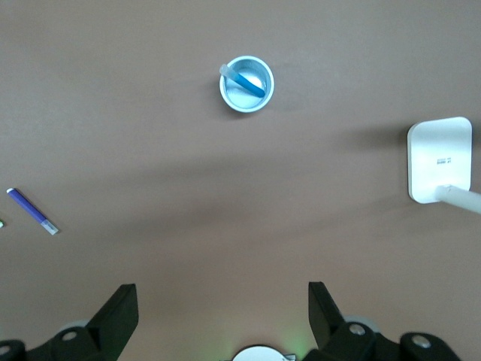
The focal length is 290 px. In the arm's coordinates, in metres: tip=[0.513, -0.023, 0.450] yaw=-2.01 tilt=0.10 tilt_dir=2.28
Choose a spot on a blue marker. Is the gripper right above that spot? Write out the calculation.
Blue marker: at (246, 80)
Going straight down, the gripper lands at: (243, 165)
Gap right in the image ≈ 0.008 m
Gap up in the image ≈ 0.161 m
Image right, in the arm's axes = (cos(yaw), sin(yaw)) = (cos(-2.01), sin(-2.01)) = (-0.425, -0.905)
Image up, in the arm's axes = (-sin(yaw), cos(yaw)) = (0.905, -0.425)
Move = gap right * image right + gap up * image up = 0.008 * (-0.425, -0.905) + 0.161 * (0.905, -0.425) = (0.142, -0.076) m
New position = tip + move = (0.513, -0.023) + (0.142, -0.076) = (0.655, -0.099) m
Distance to move = sqrt(0.142^2 + (-0.076)^2) = 0.161 m
Lined up (within 0.02 m)? 0.161 >= 0.02, so no
